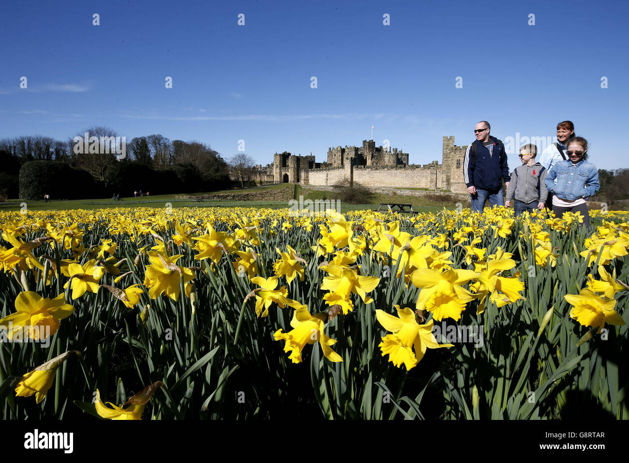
the man wearing sunglasses at pixel (486, 169) width = 0.56m.
the boy in grey hoodie width = 0.41m.
camera-to-girl with sunglasses at pixel (573, 180) distance = 3.95m.
the boy in grey hoodie at pixel (527, 182)–the man wearing sunglasses at pixel (486, 169) distance = 0.49m.
the man wearing sunglasses at pixel (486, 169) z distance from camera = 4.78m.
